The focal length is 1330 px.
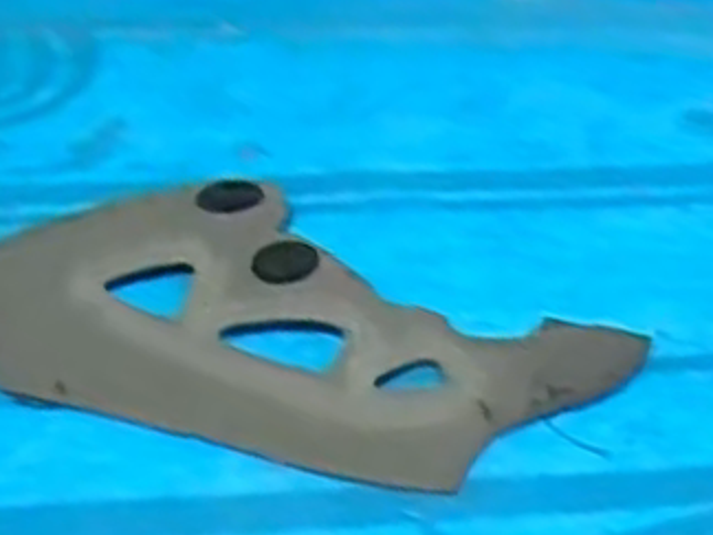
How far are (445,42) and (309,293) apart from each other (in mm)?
183

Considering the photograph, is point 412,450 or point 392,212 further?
point 392,212

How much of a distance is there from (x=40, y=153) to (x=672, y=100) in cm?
25.9

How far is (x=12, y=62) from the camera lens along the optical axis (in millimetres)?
555

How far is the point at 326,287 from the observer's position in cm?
44.3

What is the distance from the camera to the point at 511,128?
1.751ft

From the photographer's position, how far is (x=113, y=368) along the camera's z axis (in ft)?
1.356

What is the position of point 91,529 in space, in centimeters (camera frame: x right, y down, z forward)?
(-7.5, 7.4, 36.8)

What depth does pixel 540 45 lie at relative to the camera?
0.583 m

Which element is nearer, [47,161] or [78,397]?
[78,397]

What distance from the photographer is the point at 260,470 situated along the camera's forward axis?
0.391 meters

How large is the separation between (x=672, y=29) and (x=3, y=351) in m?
0.342

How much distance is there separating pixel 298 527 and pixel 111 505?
0.054 m

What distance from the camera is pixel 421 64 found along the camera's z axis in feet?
1.855

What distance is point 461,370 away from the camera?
0.419m

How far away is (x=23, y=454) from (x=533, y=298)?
17.8cm

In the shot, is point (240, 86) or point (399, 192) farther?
point (240, 86)

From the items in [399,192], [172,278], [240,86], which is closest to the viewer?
[172,278]

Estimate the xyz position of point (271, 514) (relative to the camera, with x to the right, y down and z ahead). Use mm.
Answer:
(-24, 71, 378)

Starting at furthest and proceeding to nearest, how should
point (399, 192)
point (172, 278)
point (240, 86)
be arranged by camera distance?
point (240, 86)
point (399, 192)
point (172, 278)

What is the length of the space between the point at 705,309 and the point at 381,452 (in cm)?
13.5

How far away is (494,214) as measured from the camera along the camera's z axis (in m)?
0.488

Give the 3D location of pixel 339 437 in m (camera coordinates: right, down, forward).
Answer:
(-0.005, 0.051, 0.399)
